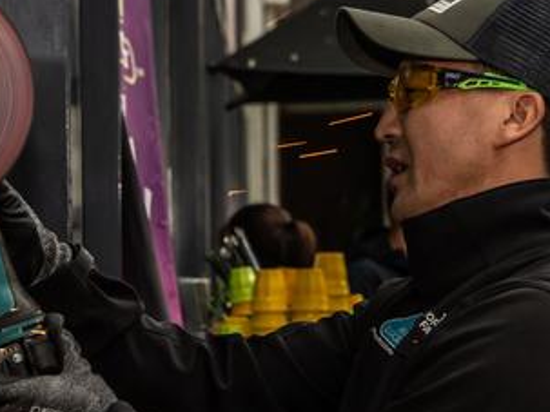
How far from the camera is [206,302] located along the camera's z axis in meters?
6.42

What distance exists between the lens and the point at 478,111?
2.19 m

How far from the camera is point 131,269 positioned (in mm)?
3096

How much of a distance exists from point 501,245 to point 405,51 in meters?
0.32

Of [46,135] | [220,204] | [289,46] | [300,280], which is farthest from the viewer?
[220,204]

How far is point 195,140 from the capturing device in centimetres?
724

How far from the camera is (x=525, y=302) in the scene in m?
1.95

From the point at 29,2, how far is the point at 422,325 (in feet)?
2.91

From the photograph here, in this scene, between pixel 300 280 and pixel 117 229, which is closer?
pixel 117 229

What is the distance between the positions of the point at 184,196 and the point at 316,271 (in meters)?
2.60

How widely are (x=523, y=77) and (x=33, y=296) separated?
2.75ft

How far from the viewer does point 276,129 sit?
1886cm

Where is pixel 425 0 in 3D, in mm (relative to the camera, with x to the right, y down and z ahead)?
(666, -909, 6532)

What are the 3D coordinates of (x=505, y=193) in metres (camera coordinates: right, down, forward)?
(0.34, -0.02, 2.17)

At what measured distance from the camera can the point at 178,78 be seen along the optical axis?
7165 millimetres

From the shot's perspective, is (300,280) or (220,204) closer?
(300,280)

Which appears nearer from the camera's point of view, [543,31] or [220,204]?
[543,31]

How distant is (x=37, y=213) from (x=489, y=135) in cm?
78

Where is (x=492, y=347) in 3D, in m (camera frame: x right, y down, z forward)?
(0.28, 0.18, 1.91)

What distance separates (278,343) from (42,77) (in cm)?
63

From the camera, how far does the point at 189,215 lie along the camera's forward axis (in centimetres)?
708

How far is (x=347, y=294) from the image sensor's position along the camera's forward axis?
16.6 ft

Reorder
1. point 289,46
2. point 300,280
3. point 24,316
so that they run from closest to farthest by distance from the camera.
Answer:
1. point 24,316
2. point 300,280
3. point 289,46
